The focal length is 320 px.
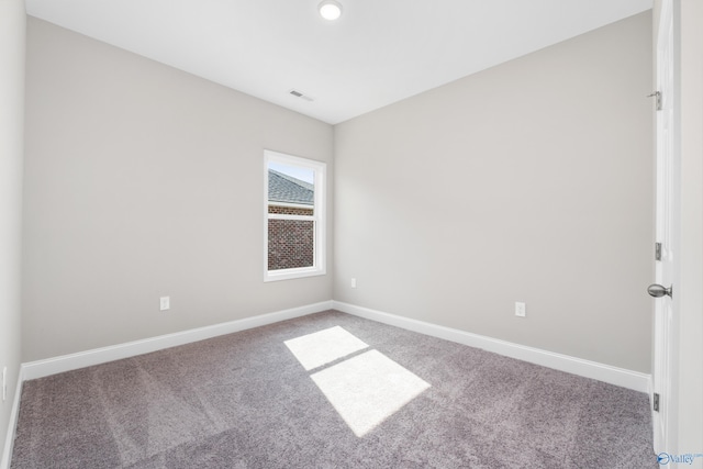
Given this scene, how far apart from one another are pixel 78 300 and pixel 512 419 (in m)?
3.23

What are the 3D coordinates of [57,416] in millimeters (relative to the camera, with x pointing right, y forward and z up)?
(-1720, 1849, -1067)

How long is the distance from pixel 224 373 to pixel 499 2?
3312 mm

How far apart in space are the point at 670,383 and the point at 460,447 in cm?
96

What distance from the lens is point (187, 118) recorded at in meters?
3.10

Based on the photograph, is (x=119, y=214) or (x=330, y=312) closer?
(x=119, y=214)

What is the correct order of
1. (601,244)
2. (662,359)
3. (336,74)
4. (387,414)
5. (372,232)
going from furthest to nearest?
1. (372,232)
2. (336,74)
3. (601,244)
4. (387,414)
5. (662,359)

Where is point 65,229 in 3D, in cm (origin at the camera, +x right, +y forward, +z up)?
(-222, 245, 4)

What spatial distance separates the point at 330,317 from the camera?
3990 millimetres

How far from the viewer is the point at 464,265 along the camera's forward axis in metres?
3.09

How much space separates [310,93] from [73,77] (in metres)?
2.05

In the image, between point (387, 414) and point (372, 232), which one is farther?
point (372, 232)

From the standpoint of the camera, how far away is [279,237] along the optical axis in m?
4.00

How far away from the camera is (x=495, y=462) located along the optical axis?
1.50m

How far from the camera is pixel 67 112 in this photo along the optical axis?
2.45m

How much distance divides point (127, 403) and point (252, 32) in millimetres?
2768

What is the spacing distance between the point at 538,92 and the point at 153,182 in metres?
3.45

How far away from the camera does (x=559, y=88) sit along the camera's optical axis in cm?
252

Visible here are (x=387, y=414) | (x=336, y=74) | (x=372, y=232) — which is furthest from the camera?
(x=372, y=232)

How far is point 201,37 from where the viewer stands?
2.55 meters

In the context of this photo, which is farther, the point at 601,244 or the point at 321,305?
the point at 321,305

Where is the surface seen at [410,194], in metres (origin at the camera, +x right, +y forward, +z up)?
(0.66, 3.57, 0.45)

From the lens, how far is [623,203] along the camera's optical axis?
2.25m
